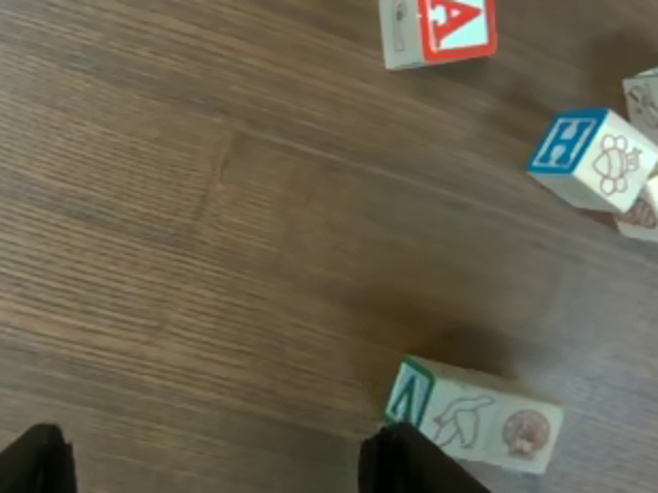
**how wide the cyan-faced cube at 596,157 is?**
approximately 41 millimeters

**How far is the cyan-faced cube at 596,157 from where the picture was taken?**
approximately 266 millimeters

